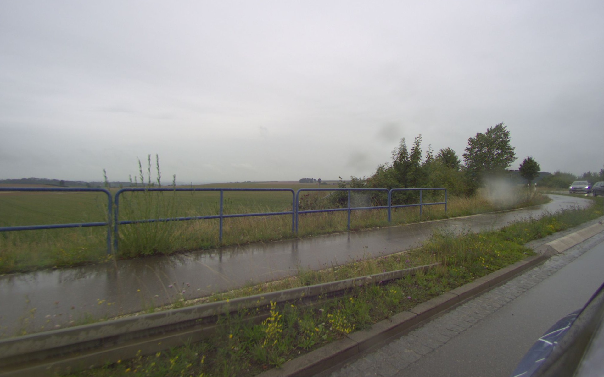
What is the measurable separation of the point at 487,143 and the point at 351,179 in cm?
1494

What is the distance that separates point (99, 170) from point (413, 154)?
1424 cm

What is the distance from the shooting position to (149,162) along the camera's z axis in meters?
5.74

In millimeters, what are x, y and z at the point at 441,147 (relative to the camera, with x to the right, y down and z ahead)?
(21564, -5403, 46810)

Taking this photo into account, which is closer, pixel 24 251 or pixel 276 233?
pixel 24 251

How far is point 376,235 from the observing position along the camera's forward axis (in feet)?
33.0

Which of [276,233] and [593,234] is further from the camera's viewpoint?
[593,234]

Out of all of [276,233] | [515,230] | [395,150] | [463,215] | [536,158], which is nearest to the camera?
[276,233]

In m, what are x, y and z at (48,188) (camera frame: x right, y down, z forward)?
(-3.87, 0.05, 4.84)

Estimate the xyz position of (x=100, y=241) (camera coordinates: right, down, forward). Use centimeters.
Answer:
(-345, 94, 545)

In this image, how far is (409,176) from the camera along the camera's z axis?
15367mm

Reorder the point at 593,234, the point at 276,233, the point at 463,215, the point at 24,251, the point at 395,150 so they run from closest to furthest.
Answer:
the point at 24,251, the point at 276,233, the point at 593,234, the point at 463,215, the point at 395,150

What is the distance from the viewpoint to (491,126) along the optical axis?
2712 centimetres

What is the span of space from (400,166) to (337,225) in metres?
8.60

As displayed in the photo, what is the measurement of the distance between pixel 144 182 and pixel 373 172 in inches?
694

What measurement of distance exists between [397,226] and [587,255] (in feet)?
15.5

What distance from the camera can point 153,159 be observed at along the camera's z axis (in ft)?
19.2

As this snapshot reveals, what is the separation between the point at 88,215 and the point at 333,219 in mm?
6413

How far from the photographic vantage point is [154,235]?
6114 mm

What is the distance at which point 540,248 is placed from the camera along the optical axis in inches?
274

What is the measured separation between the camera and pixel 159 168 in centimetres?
581

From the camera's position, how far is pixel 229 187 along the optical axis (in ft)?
22.3

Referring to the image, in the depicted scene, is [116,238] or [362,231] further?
[362,231]
